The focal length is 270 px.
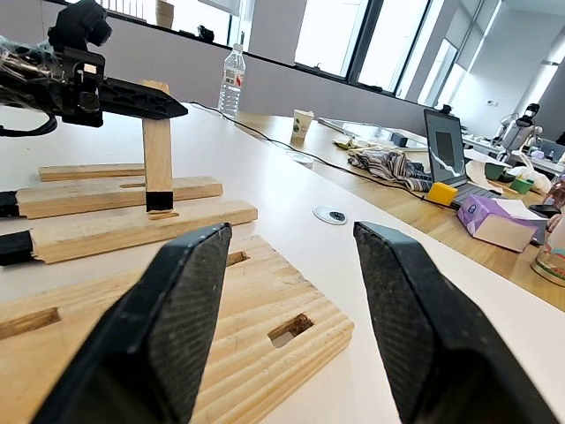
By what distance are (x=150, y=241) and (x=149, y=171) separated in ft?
0.246

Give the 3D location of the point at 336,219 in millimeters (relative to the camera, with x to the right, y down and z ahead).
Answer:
(82, -2, 449)

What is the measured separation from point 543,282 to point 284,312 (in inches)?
19.61

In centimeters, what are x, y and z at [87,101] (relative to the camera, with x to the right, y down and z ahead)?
(-17.2, -10.3, 23.0)

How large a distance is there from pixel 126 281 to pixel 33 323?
5.7 cm

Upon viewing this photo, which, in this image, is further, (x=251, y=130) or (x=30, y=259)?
(x=251, y=130)

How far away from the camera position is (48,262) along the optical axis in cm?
23.6

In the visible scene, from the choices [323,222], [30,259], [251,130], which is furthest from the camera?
[251,130]

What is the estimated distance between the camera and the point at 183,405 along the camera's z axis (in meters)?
0.065

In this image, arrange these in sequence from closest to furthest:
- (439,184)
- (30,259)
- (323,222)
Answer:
(30,259) → (323,222) → (439,184)

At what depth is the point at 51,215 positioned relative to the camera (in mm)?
287

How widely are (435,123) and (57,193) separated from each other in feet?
2.946

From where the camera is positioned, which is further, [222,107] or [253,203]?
[222,107]

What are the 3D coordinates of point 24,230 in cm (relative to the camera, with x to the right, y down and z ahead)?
(-26.0, 0.9, 26.3)

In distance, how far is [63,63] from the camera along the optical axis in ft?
0.727

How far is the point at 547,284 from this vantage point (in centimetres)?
44.3

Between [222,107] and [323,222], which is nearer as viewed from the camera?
[323,222]

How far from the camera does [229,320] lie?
19.0 cm

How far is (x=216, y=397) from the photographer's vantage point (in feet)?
0.483

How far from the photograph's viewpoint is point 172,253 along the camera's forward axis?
0.069 meters

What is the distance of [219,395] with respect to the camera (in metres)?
0.148

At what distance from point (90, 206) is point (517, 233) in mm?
703

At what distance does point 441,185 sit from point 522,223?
20.4cm
